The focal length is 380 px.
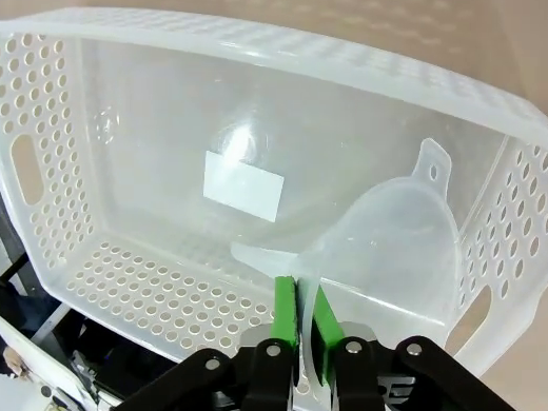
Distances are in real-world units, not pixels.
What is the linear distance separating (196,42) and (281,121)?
0.09 meters

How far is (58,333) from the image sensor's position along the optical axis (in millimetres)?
1465

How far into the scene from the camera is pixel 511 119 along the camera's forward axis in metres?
0.09

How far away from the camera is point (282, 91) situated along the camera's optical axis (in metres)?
0.19

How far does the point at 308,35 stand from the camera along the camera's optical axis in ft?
0.50

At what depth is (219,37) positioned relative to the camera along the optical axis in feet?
0.37

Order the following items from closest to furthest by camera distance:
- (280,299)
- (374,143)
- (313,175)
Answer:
(280,299) → (374,143) → (313,175)

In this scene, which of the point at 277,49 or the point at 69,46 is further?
the point at 69,46

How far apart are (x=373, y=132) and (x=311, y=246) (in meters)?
0.09

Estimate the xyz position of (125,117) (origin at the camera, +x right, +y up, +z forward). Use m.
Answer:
(-0.099, 0.058, 0.236)

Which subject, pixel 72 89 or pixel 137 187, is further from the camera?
pixel 137 187

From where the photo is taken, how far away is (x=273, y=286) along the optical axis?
281 mm

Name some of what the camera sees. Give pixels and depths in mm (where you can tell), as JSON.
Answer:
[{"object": "clear funnel", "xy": [396, 234]}, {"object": "white perforated basket", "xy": [34, 138], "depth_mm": 201}, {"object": "white label", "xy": [245, 183], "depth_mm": 233}]

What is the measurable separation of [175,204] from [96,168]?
71 mm

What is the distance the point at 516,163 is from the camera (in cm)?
15.4

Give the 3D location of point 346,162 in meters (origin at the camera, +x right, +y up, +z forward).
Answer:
(0.038, 0.023, 0.200)

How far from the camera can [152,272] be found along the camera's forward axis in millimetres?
294

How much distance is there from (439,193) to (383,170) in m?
0.03
